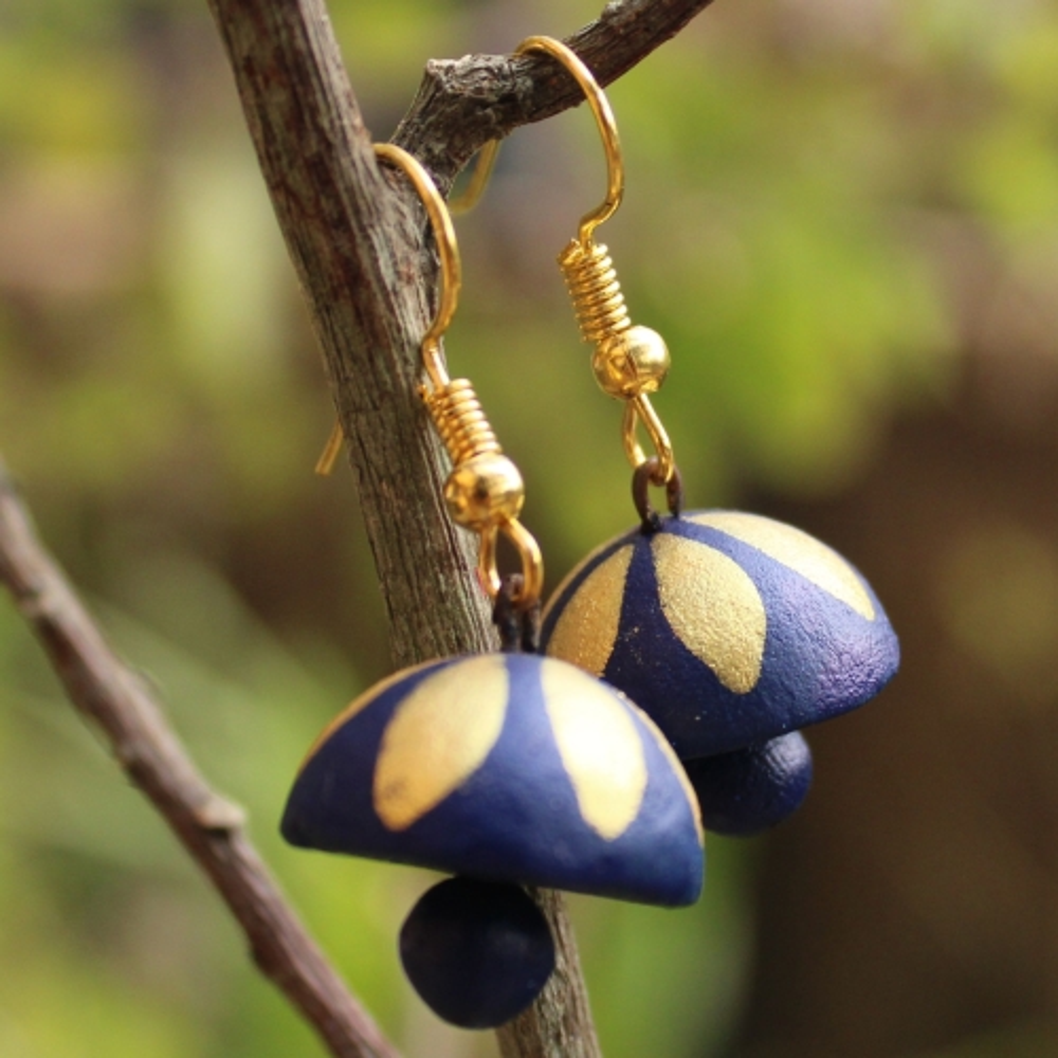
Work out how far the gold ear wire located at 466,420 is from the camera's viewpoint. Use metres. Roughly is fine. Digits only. 0.09
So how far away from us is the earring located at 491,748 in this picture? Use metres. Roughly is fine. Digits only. 0.08
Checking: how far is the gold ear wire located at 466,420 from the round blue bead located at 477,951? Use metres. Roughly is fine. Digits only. 0.02
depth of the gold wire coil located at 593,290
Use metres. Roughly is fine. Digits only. 0.10
